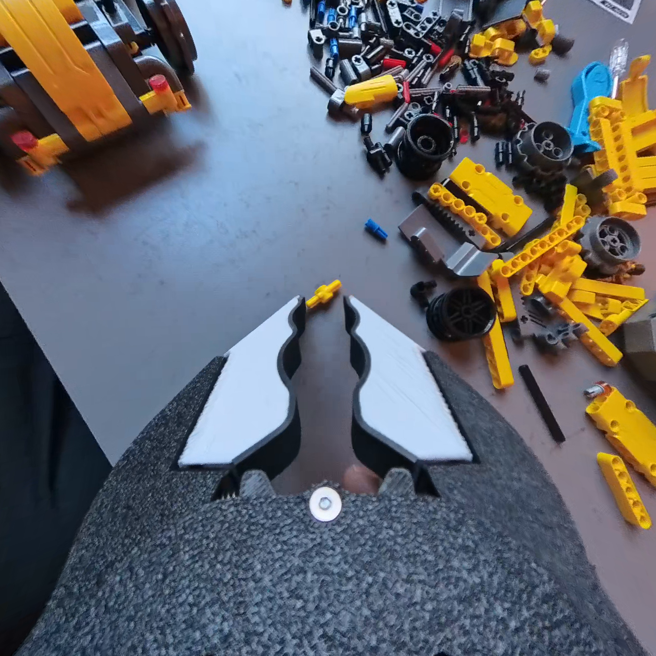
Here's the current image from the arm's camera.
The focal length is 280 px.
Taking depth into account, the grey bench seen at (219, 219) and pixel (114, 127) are 61 millimeters apart.
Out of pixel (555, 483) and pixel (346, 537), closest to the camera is pixel (346, 537).
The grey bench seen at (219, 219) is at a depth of 160 millimeters.
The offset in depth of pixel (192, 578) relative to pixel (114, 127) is -93 millimeters.
